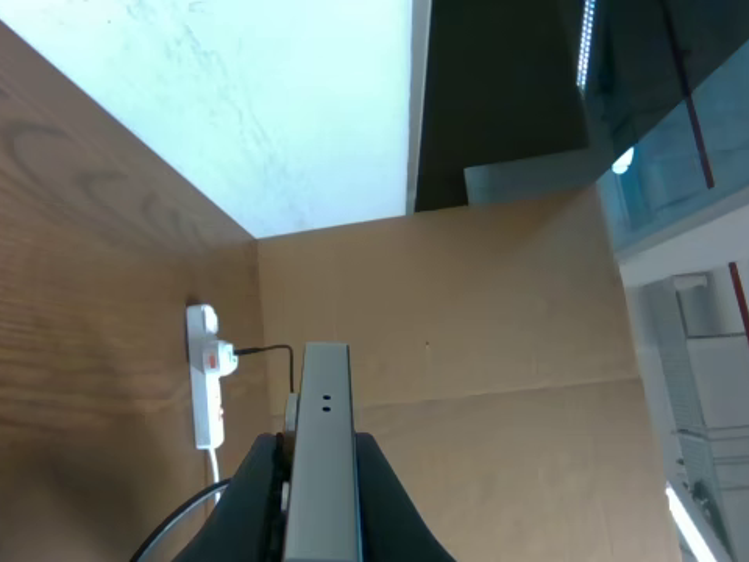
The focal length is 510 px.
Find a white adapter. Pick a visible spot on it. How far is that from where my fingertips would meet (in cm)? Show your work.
Where the fingertips would meet: at (312, 461), depth ≈ 9.5 cm
White adapter: at (211, 352), depth ≈ 71.3 cm
Forward = object depth − fingertip depth = 71.3 − 9.5 = 61.8 cm
Right of the fingertips ≈ -14.9 cm
Down from the fingertips ≈ 6.5 cm
Straight-line distance = √(forward² + right² + down²) = √(61.8² + (-14.9)² + 6.5²) = 63.9 cm
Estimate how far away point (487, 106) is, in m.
0.829
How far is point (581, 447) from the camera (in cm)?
99.1
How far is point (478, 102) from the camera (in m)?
0.807
